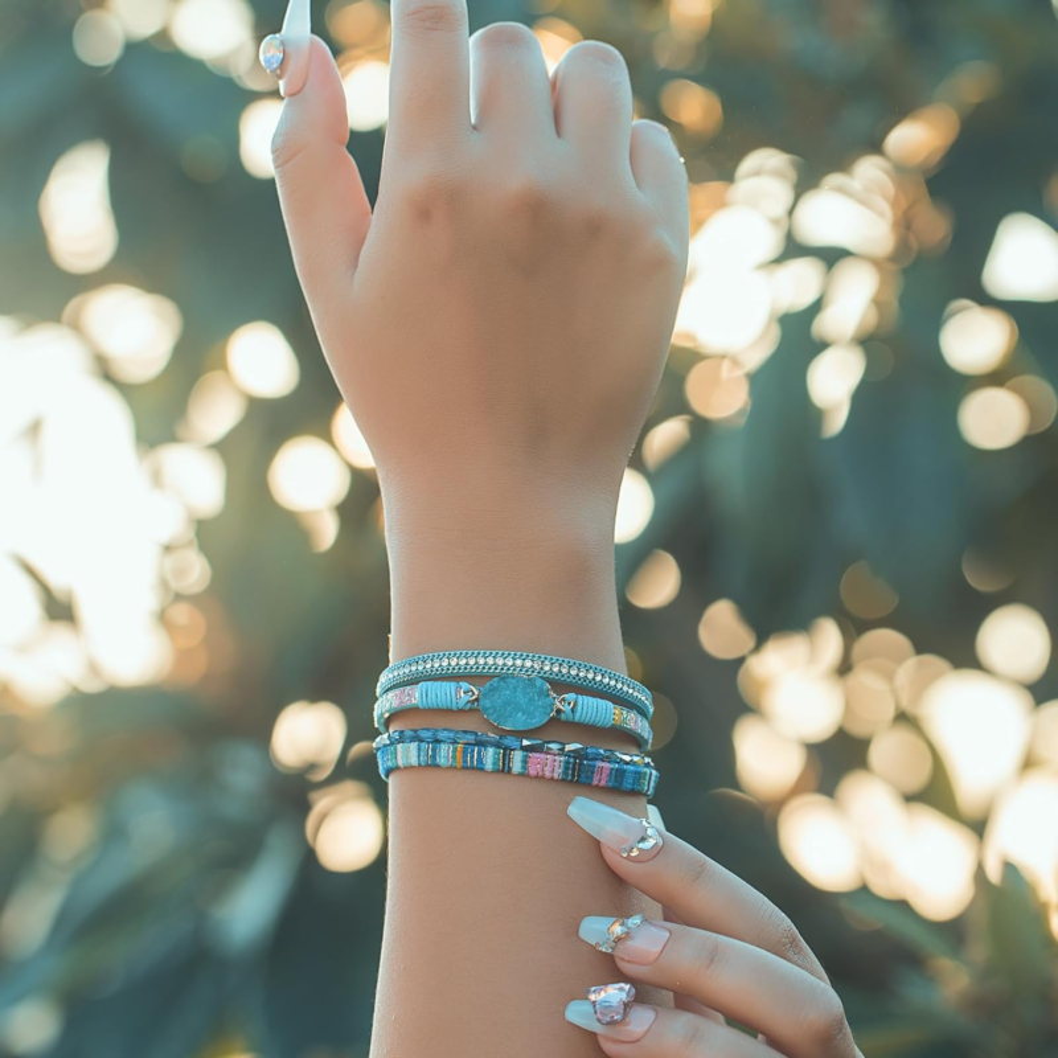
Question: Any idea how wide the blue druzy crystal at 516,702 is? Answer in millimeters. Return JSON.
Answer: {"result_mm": 18}

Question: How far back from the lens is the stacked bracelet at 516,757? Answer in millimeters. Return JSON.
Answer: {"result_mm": 480}

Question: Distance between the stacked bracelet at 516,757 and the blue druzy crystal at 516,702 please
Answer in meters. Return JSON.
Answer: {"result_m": 0.013}

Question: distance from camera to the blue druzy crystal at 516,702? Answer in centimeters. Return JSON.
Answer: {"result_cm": 48.3}

